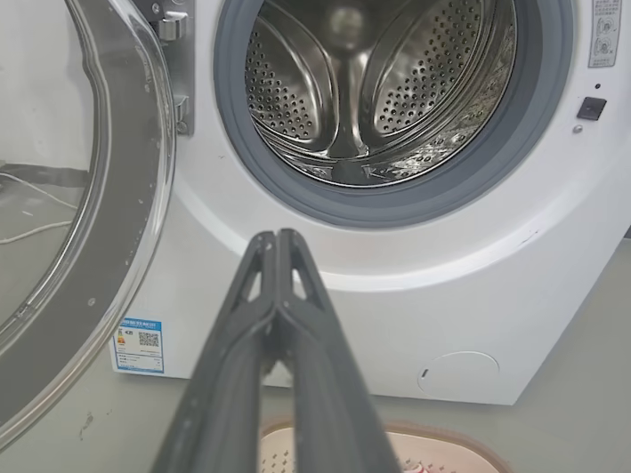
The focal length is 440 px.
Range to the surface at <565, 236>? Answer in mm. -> 515 mm
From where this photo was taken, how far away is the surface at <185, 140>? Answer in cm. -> 44.9 cm
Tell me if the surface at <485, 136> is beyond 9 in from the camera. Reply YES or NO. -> YES
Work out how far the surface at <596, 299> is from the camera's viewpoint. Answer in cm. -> 100.2 cm
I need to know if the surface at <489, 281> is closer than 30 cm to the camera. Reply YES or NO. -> NO
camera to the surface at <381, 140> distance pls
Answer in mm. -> 846 mm
